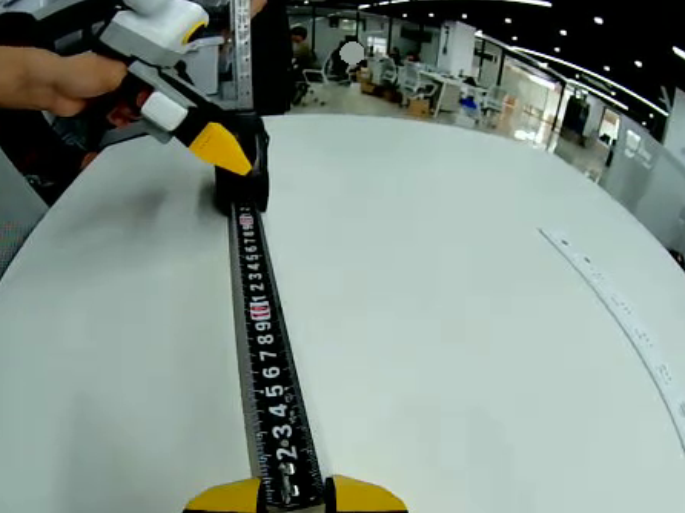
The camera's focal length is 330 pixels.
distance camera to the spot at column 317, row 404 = 0.143 m
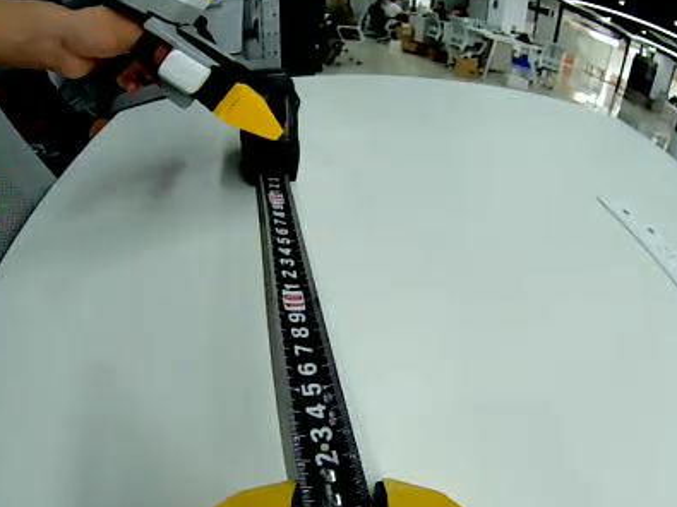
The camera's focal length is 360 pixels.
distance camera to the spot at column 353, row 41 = 4.695 m
